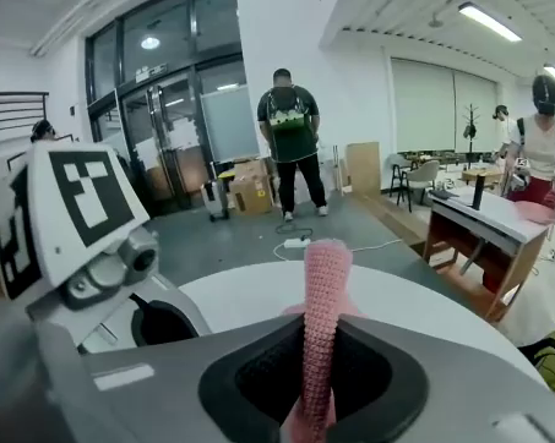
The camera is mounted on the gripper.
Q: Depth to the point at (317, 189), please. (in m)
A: 2.02
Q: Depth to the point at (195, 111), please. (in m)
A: 2.91
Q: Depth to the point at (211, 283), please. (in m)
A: 0.29
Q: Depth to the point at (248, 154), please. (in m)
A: 3.19
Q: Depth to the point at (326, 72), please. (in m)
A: 2.40
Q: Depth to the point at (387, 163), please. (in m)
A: 2.93
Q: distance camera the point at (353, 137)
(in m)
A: 2.79
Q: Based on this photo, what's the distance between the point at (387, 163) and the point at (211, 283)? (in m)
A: 3.59
